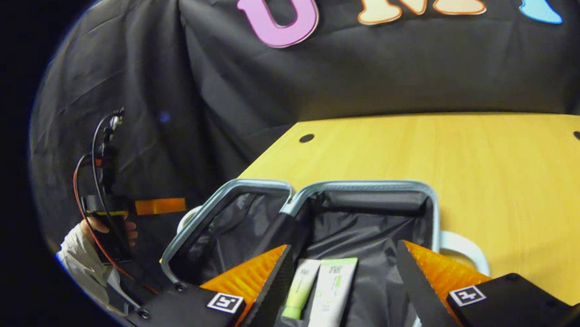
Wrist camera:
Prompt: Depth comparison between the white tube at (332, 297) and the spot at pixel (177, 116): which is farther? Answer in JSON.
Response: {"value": "spot at pixel (177, 116)"}

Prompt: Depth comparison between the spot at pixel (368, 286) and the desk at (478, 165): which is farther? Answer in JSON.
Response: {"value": "desk at (478, 165)"}

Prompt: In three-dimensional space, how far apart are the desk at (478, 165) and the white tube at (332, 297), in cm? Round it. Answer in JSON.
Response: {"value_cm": 39}

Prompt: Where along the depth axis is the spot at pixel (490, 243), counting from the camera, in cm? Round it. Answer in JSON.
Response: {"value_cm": 18}

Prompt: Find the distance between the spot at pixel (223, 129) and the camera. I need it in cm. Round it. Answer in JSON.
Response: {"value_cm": 94}

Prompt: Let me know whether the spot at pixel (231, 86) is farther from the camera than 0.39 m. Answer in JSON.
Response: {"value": true}

